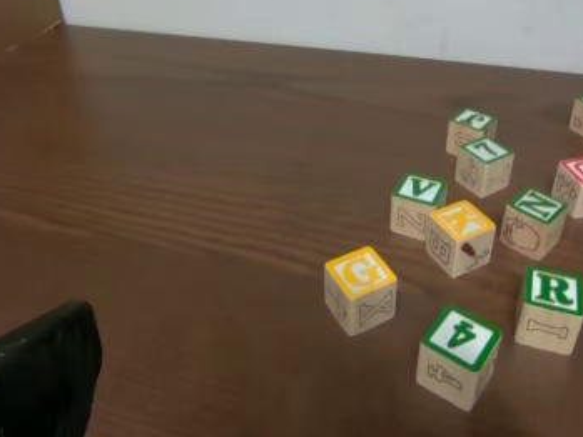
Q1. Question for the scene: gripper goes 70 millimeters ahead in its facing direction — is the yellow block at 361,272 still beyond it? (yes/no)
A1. yes

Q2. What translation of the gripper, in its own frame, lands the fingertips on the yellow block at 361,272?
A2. right: 4 millimeters; down: 120 millimeters; forward: 160 millimeters

